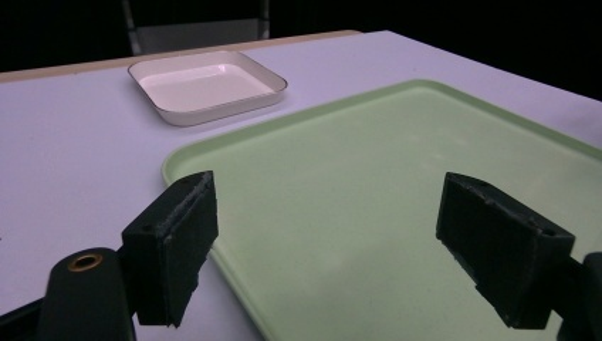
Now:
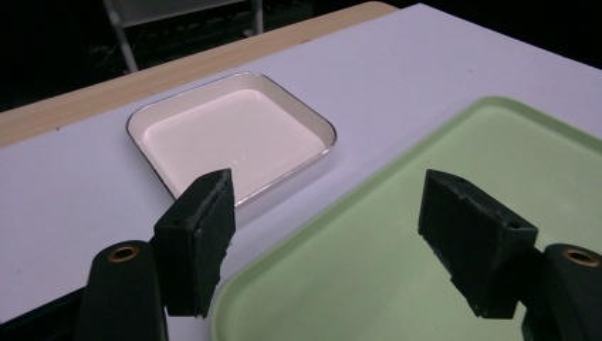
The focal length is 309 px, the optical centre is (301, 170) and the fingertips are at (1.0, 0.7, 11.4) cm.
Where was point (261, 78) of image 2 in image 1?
[239, 55]
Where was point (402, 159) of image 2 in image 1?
[335, 103]
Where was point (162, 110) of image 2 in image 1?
[158, 66]
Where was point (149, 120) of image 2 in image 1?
[147, 71]
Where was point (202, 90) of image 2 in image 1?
[191, 57]
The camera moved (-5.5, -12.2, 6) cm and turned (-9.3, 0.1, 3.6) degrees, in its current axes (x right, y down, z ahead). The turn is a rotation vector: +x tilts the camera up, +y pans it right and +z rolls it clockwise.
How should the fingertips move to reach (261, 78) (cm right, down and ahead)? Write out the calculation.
Same point in image 1: (239, 55)
Lens distortion: small
Corrected for the turn = (239, 55) rotated by (9.3, -0.1, -3.6) degrees = (224, -2)
Shift in y = -2 − 78 = -80 px
Pixels from centre = -2 − 170 = -172 px
Depth = (focal length × move down − pixels from centre × move ahead) / shift = (309 × (-12.2) − (-172) × 6) / (-80) = (-3769.8 − (-1032)) / (-80) = -2737.8 / (-80) = 34.2 cm
Right of the camera = (x − centre x) × depth / focal length = (261 − 301) × 34.2 / 309 = -4.4 cm
Down from the camera = (y − centre y) × depth / focal length = (78 − 170) × 34.2 / 309 = -10.2 cm
Offset = (right, down, depth) − fingertips = (-4.4, -10.2, 34.2) − (1.0, 0.7, 11.4) = (-5.4, -10.9, 22.8) cm
Is that point where the fingertips would close? no
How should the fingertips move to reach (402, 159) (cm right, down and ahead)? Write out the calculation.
Same point in image 1: (335, 103)
Lens distortion: small
Corrected for the turn = (335, 103) rotated by (9.3, -0.1, -3.6) degrees = (330, 46)
Shift in y = 46 − 159 = -113 px
Pixels from centre = 46 − 170 = -124 px
Depth = (focal length × move down − pixels from centre × move ahead) / shift = (309 × (-12.2) − (-124) × 6) / (-113) = (-3769.8 − (-744)) / (-113) = -3025.8 / (-113) = 26.8 cm
Right of the camera = (x − centre x) × depth / focal length = (402 − 301) × 26.8 / 309 = 8.8 cm
Down from the camera = (y − centre y) × depth / focal length = (159 − 170) × 26.8 / 309 = -1.0 cm
Offset = (right, down, depth) − fingertips = (8.8, -1.0, 26.8) − (1.0, 0.7, 11.4) = (7.8, -1.7, 15.4) cm
Is that point where the fingertips would close? no
